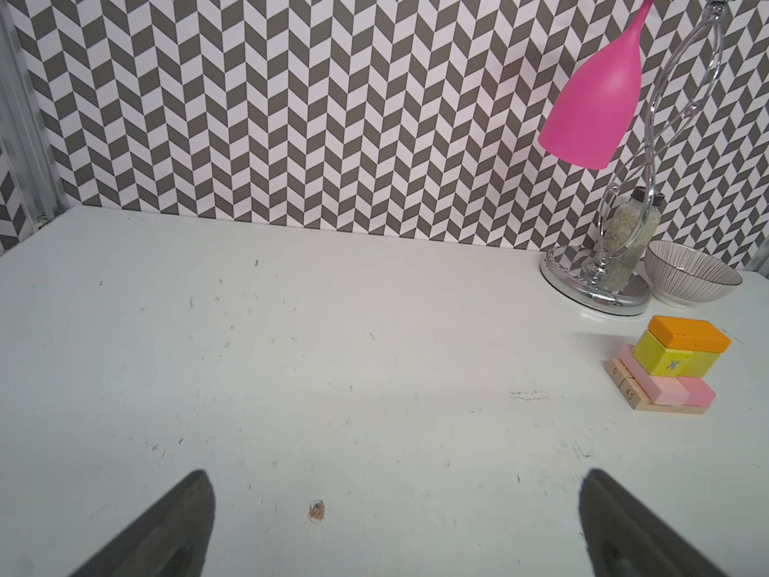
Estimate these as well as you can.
Input: When the gripper slides sideways to push the small tan wood block @ (640, 401), which side of the gripper leads, left or right, from the camera's view?
Output: right
Input: If a hand at the photo's centre reaches for the block tower, does it go left or right?
Output: right
